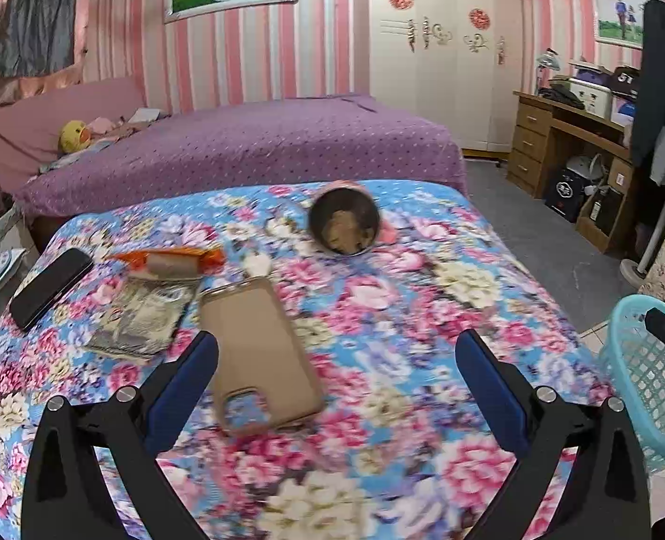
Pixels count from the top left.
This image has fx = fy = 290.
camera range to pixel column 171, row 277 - 0.263 m
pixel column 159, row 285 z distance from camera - 0.260 m
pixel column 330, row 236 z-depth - 0.303 m
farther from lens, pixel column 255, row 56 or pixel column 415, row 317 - pixel column 255, row 56
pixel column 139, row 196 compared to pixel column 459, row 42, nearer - pixel column 139, row 196
